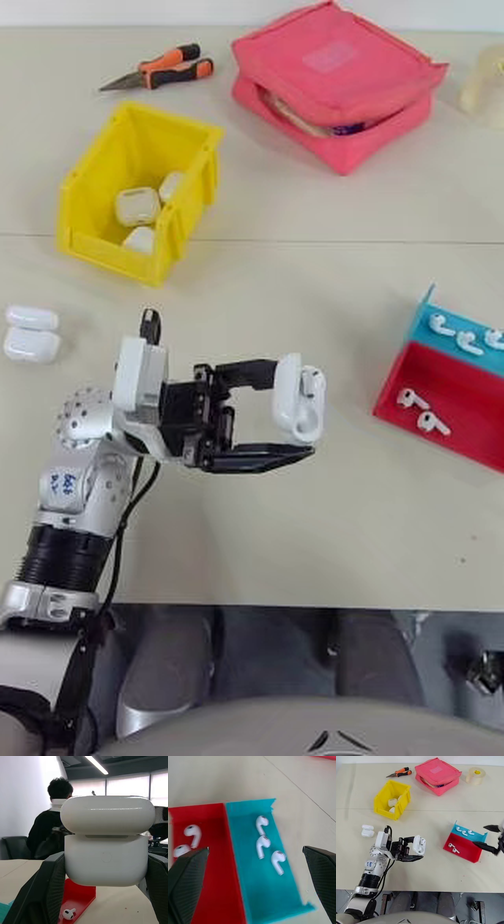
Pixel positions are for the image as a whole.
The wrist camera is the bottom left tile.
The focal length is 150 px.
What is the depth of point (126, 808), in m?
0.07
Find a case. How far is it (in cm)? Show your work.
Position in the image: (106, 840)
Edge pixels: (107, 795), (107, 886)
Size in the image = 886 − 795 = 91 px
Physical size ≈ 5.1 cm
Depth = focal length × physical size ÷ size in the image = 150 × 5.1 ÷ 91 = 8.4 cm
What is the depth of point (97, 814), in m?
0.08
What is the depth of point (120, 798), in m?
0.08
